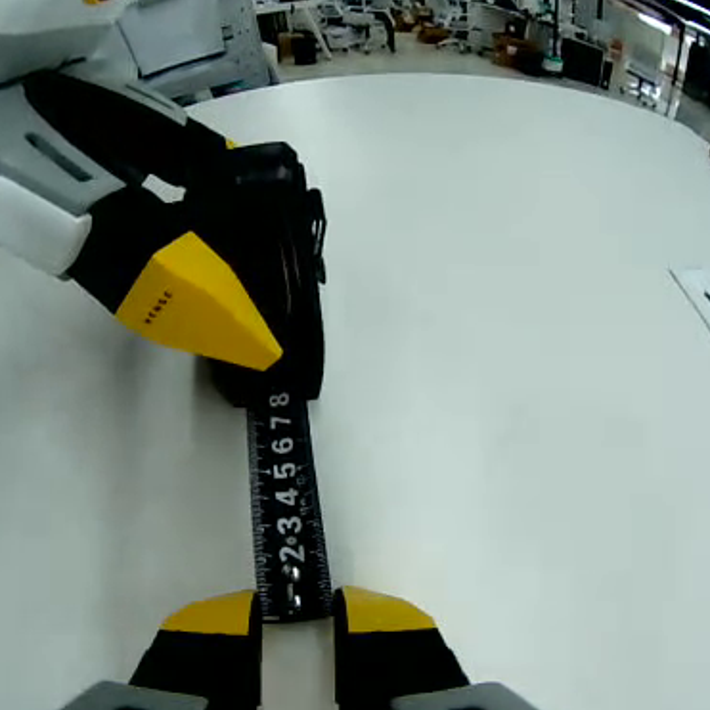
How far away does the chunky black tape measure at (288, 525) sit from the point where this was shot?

12.2 centimeters

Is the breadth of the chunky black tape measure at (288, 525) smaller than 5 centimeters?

yes

